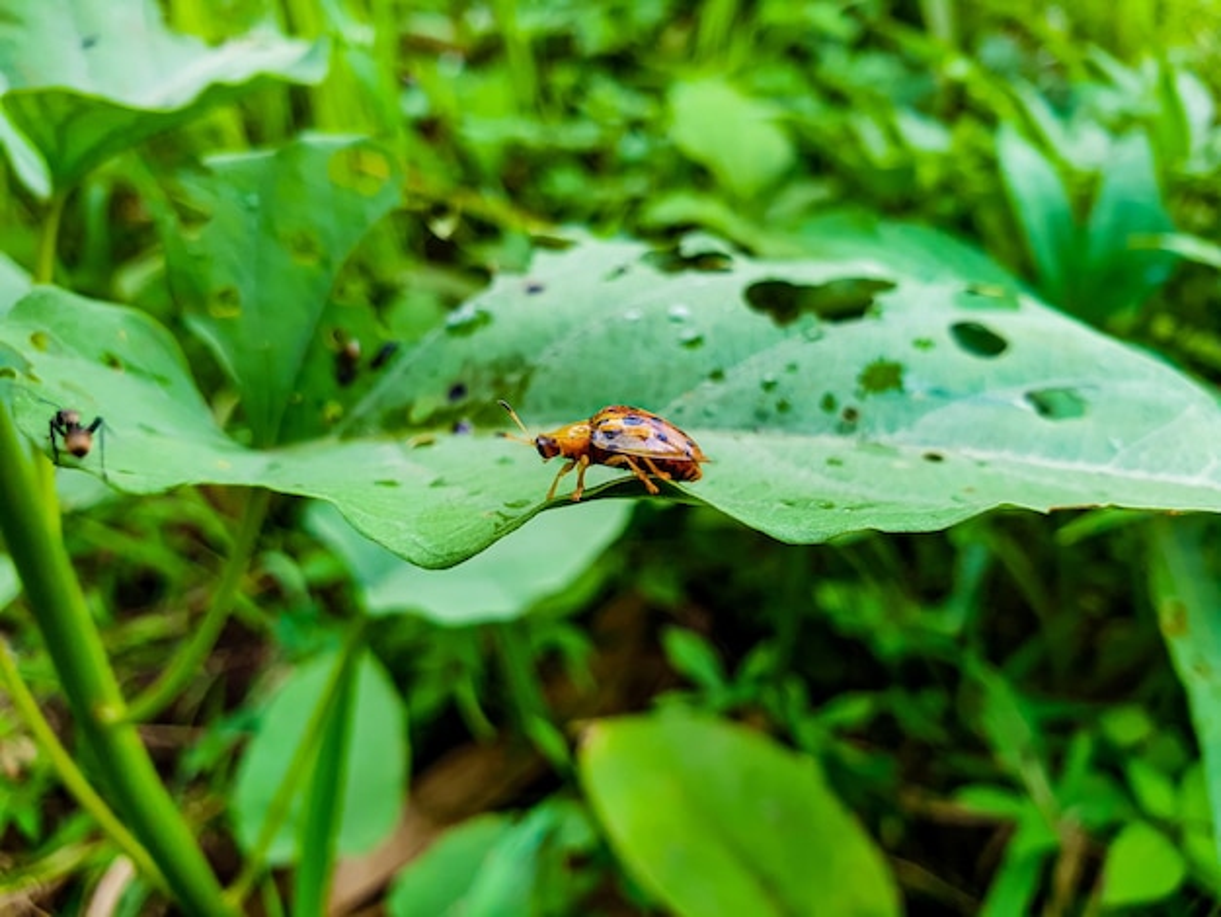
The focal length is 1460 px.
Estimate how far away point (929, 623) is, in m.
0.121
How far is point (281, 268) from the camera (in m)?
0.093
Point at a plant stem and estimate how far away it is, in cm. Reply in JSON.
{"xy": [297, 765], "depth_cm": 9.6}
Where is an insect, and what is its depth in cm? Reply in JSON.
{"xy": [617, 447], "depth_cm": 8.2}
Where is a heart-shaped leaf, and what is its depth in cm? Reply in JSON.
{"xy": [275, 254], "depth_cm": 9.3}
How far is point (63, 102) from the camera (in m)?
0.086
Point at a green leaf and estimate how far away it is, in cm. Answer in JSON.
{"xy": [486, 572], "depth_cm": 11.0}
